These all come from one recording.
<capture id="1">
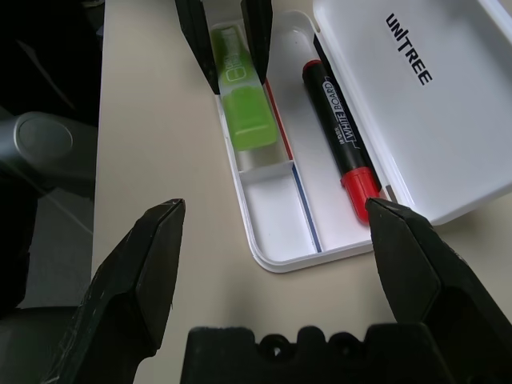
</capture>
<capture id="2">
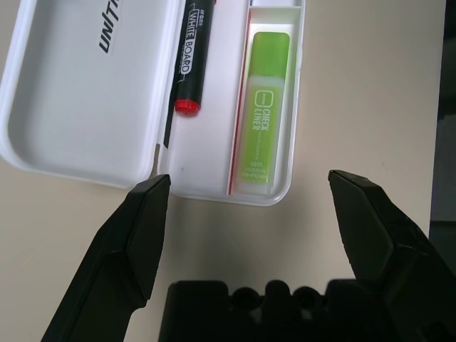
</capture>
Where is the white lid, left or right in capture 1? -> right
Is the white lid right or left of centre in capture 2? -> left
